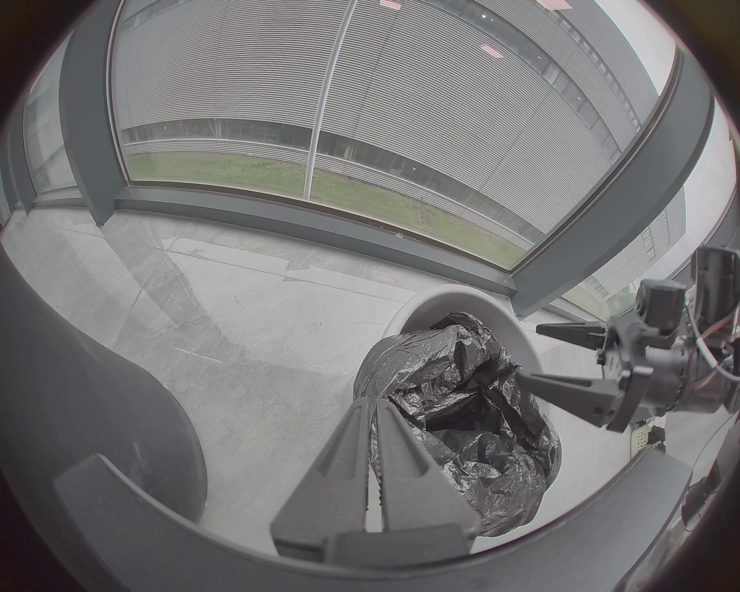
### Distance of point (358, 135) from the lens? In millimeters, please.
around 361mm

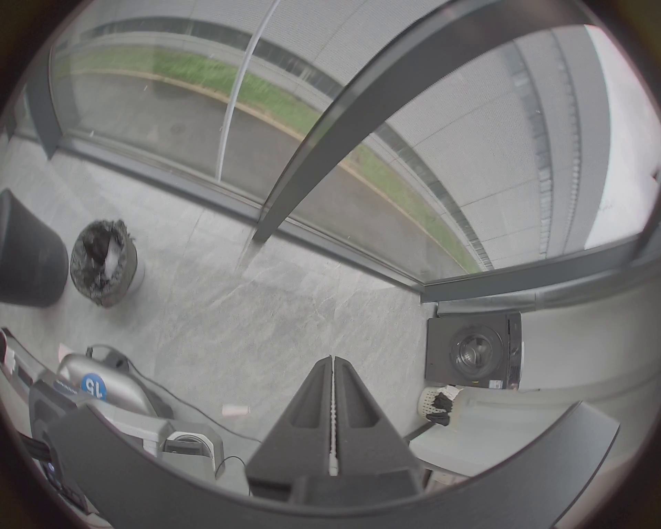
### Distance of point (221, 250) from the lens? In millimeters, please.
around 722mm

